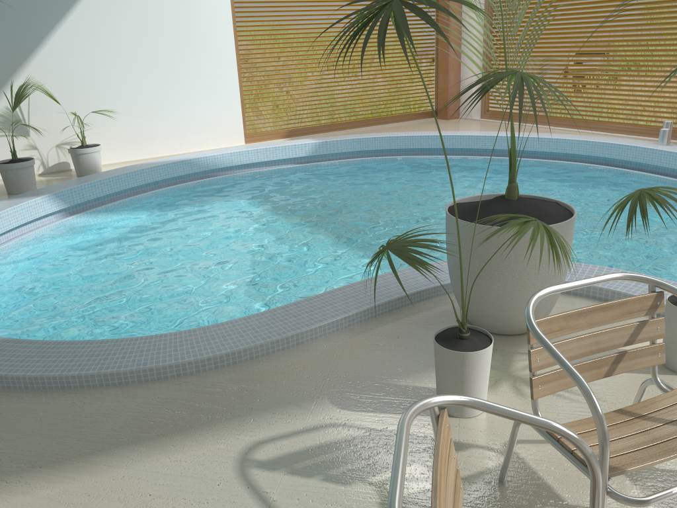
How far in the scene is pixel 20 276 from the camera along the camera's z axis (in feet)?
16.6

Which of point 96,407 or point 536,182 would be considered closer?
point 96,407

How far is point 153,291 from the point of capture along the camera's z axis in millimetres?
4591

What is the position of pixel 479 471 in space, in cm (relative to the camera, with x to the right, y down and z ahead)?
(52, 80, 217)

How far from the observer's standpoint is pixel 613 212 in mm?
2672

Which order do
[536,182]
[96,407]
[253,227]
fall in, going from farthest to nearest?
[536,182]
[253,227]
[96,407]

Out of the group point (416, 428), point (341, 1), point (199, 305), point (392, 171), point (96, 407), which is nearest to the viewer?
point (416, 428)

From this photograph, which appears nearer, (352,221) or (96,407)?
(96,407)

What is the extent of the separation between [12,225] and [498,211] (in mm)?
5122

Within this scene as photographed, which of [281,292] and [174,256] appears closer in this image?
[281,292]

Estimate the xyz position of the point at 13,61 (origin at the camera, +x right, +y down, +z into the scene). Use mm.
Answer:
(-4102, -2433, 7401)

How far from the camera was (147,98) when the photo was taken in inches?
330

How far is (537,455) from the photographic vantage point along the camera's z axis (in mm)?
2235

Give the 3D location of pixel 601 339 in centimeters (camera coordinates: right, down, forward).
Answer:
(87, 28, 193)

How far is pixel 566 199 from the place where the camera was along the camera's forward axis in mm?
6498

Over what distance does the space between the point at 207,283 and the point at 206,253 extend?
2.41 feet

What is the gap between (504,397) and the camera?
2596 millimetres

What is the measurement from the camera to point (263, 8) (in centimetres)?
1585

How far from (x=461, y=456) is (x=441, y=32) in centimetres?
153

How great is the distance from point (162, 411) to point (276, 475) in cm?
70

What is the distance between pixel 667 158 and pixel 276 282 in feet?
17.4

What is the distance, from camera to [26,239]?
6.06m

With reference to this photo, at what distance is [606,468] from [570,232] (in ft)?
5.21
